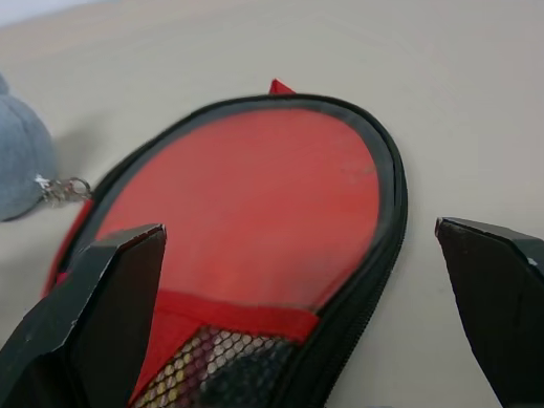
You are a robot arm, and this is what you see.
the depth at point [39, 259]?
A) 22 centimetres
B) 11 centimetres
A

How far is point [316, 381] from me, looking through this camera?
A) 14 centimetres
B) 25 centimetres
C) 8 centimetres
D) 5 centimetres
A

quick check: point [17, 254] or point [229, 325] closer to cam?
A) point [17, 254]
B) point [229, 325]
B

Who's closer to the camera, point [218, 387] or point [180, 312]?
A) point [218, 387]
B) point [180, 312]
A

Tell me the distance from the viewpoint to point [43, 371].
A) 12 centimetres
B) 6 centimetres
B

